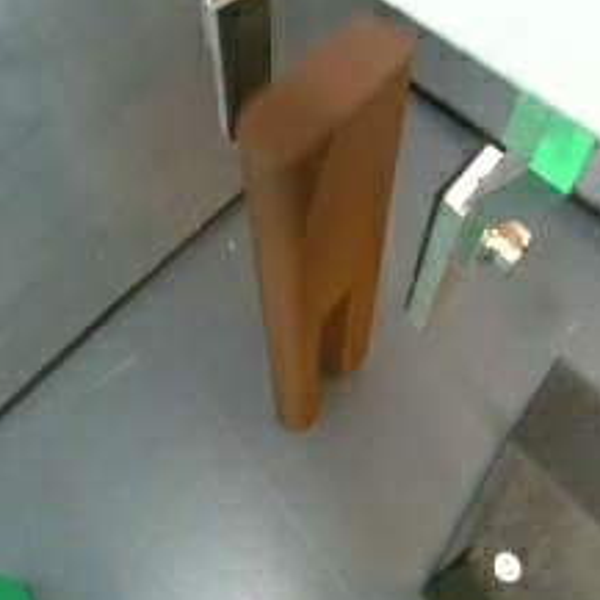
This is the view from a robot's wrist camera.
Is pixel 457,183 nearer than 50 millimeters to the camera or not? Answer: no
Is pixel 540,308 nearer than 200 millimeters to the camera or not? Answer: no
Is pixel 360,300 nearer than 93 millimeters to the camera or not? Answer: no
